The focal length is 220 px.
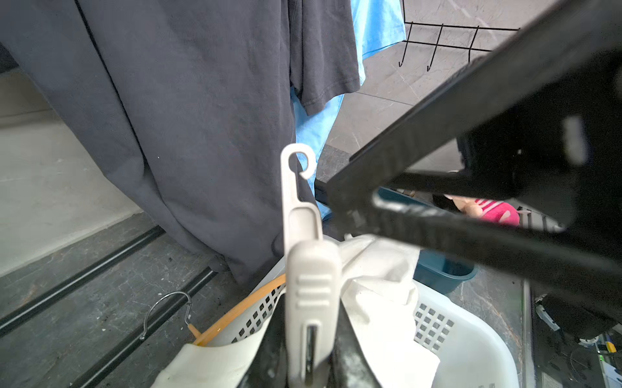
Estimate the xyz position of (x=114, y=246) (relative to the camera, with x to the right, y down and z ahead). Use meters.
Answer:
(-0.379, 0.112, 0.420)

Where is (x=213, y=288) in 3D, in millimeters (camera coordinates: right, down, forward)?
(-162, 163, 365)

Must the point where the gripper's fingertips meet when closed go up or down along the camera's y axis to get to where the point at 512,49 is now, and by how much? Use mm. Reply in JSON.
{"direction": "up", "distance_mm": 78}

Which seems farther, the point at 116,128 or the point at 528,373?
the point at 528,373

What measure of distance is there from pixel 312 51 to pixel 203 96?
0.549 ft

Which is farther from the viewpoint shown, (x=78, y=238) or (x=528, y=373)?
(x=78, y=238)

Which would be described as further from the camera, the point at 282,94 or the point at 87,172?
the point at 87,172

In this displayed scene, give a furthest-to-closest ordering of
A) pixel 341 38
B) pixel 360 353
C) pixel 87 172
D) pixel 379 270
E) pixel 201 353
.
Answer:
pixel 87 172 → pixel 341 38 → pixel 379 270 → pixel 201 353 → pixel 360 353

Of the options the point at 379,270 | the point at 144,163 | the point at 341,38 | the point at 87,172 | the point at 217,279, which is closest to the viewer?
the point at 379,270

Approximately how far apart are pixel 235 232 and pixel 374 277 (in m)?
0.234

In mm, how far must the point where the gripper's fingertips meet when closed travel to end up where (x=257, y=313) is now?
188

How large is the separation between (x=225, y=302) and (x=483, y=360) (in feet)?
1.118

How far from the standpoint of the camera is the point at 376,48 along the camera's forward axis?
1.379 feet

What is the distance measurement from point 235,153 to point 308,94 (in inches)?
5.84

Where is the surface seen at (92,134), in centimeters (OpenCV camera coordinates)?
(-24.3, -5.3, 24.2)

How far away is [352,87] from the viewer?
360 mm

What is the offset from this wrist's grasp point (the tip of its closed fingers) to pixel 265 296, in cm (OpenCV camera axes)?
(-5.2, 7.0, 15.5)

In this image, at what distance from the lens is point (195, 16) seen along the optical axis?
25.7 centimetres

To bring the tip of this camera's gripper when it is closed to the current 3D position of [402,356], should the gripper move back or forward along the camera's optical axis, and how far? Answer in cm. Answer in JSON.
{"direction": "forward", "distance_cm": 11.4}

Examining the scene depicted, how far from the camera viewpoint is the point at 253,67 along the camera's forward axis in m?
0.299

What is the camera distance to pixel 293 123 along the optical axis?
377mm

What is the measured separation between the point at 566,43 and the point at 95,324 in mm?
503

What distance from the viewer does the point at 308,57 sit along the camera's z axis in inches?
12.88

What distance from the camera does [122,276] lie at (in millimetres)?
374

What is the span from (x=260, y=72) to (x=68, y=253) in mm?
475

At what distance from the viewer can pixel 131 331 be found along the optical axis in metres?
0.311

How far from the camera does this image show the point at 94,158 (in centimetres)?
25.3
